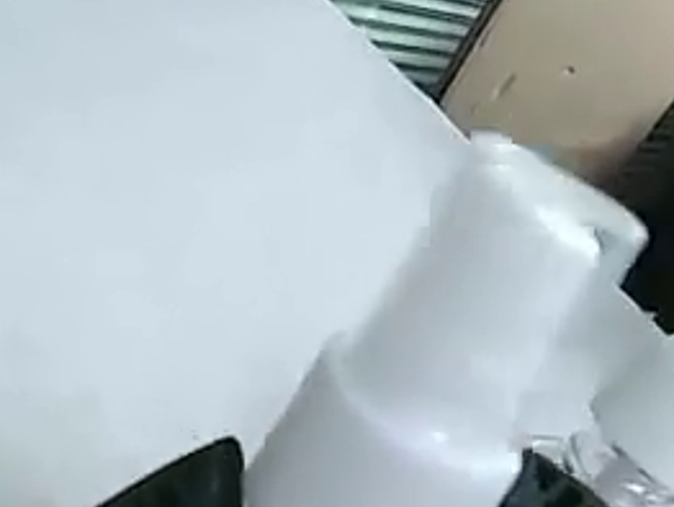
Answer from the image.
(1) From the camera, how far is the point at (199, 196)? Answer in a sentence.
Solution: Its depth is about 0.400 m.
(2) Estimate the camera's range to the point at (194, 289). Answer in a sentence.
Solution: The point at (194, 289) sits about 0.358 m away.
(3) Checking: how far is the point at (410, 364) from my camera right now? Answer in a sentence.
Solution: That's 0.117 m.
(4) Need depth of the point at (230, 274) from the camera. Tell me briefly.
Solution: Depth: 0.375 m.
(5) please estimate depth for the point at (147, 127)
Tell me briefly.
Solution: Approximately 0.416 m.
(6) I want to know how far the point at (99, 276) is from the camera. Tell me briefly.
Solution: Close to 0.338 m.
